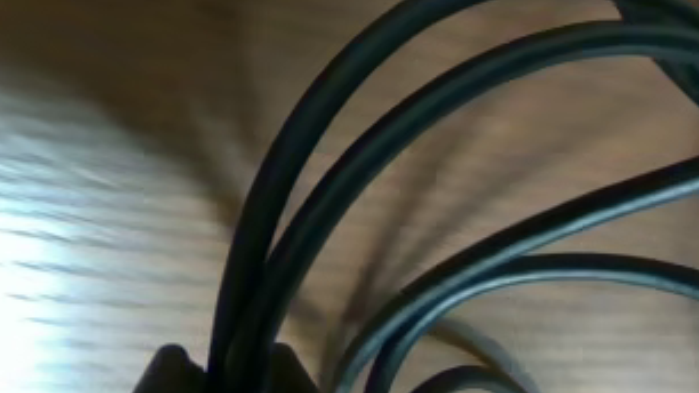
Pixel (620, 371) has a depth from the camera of 7.4 inches.
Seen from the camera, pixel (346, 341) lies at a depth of 5.8 inches.
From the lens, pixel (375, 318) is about 5.7 inches away.
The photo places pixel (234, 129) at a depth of 4.6 inches.
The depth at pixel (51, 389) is 5.0 inches.
